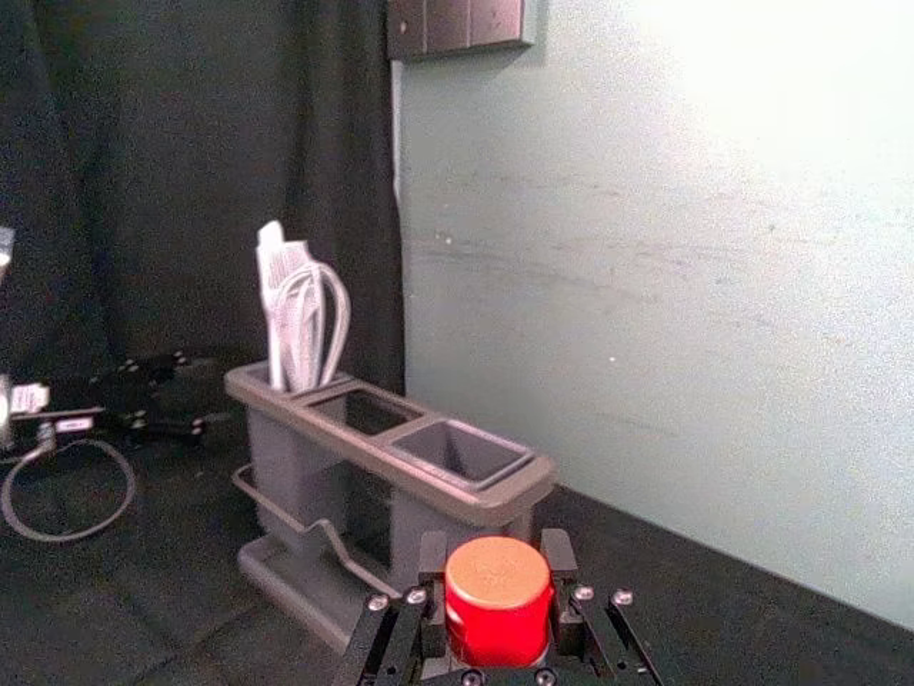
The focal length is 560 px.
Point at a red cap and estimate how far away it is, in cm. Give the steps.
Location: (496, 595)
Endpoints: (444, 602), (551, 602)
Size in pixels = 551 − 444 = 107 px
Actual size ≈ 2.5 cm
Depth = focal length × actual size ÷ size in pixels = 560 × 2.5 ÷ 107 = 13.1 cm
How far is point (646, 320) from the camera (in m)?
0.797
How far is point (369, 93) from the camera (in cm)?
94.5
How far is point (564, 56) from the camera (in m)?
0.783
